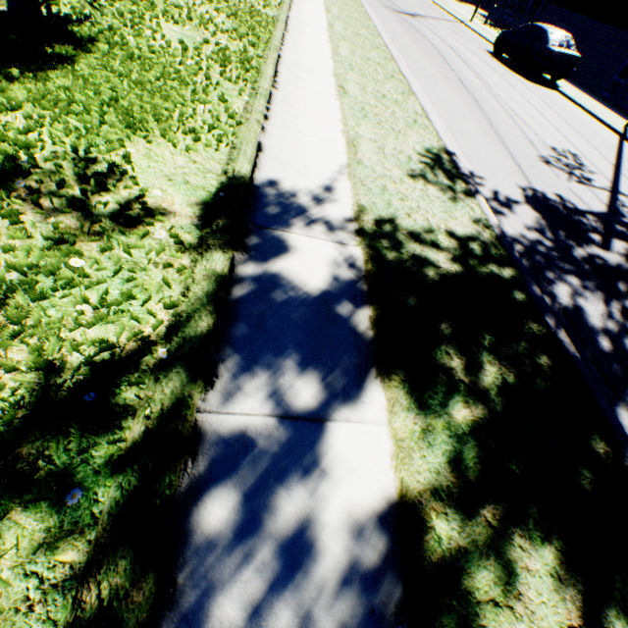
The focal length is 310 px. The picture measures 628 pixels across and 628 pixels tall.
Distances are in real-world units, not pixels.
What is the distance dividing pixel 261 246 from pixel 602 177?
8915mm

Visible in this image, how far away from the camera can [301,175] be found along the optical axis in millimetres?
3705

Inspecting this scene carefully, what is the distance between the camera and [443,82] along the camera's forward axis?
362 inches

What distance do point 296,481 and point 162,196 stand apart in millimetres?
2752

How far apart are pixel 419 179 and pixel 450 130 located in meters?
3.19

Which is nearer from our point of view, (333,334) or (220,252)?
(333,334)

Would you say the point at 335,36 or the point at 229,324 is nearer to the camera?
the point at 229,324

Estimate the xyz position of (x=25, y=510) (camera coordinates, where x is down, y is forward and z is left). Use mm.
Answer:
(899, 1436, 1321)

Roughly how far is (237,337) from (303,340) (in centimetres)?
47

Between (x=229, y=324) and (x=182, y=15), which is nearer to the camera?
(x=229, y=324)

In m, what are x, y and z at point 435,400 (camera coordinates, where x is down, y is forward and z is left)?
(0.62, 2.24, -0.87)

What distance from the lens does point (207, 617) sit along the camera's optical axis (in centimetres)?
131

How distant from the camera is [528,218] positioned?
488 centimetres

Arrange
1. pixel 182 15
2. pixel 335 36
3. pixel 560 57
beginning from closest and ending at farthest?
pixel 182 15 → pixel 335 36 → pixel 560 57

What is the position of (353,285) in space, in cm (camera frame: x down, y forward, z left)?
(-26, 278, -35)

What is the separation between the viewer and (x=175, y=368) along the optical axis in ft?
6.29

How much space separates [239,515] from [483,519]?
1393 mm

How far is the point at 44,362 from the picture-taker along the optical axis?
1.79m

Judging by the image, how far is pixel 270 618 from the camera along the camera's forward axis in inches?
53.3

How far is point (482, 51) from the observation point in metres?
16.0

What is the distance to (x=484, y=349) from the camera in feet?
8.82

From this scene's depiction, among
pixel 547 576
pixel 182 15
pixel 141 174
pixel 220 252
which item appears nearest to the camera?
pixel 547 576

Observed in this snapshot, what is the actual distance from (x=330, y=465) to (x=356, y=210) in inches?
106
